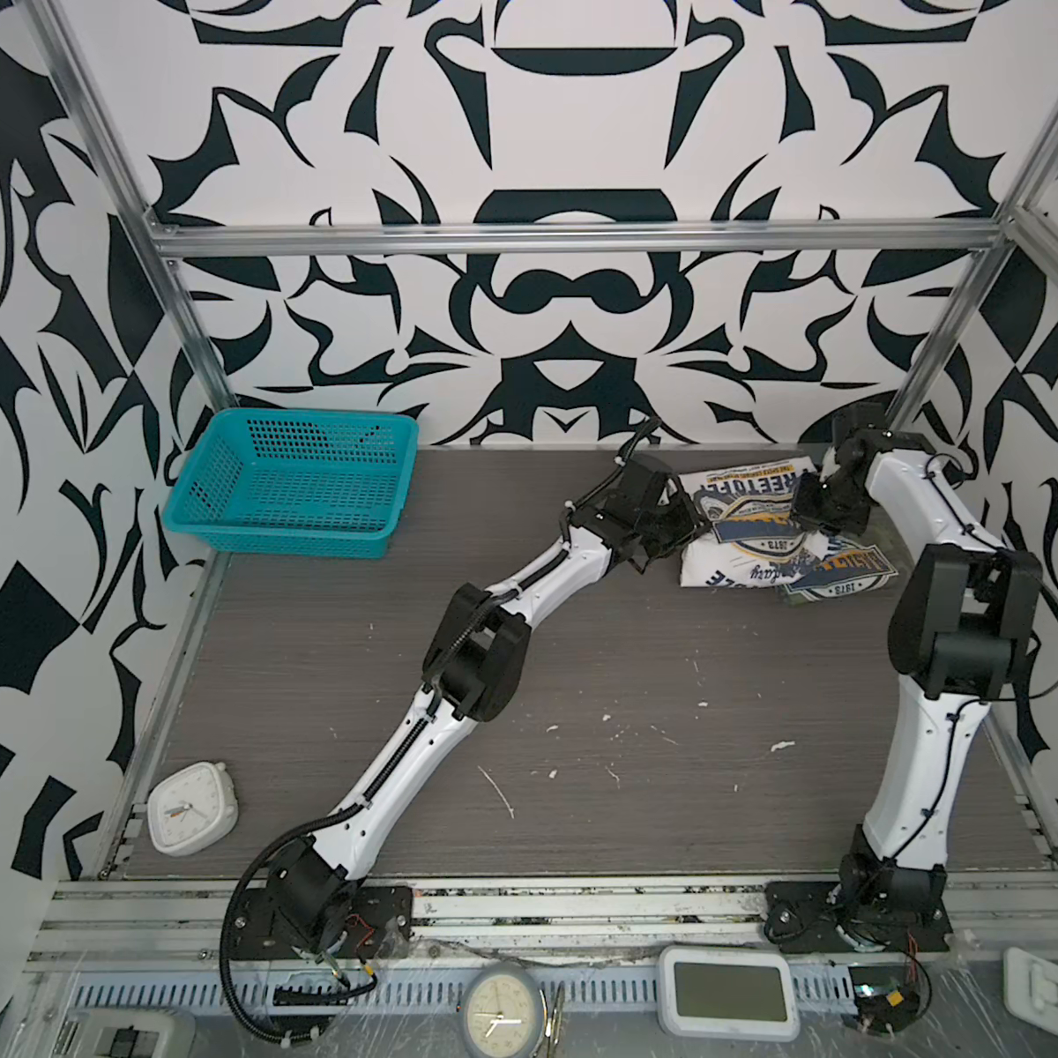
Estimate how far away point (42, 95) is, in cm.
79.5
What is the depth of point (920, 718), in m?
0.610
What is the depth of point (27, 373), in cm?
74.5
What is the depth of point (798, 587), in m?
0.993
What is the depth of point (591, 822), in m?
0.824
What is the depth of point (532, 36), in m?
0.783
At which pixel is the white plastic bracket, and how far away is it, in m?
(1027, 979), 0.703 m
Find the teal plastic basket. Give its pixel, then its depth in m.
(301, 482), 1.184 m
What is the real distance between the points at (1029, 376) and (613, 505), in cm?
60.3
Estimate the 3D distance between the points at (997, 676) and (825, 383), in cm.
71.3
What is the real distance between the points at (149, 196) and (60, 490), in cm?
42.9
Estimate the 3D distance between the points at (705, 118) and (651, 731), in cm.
79.9
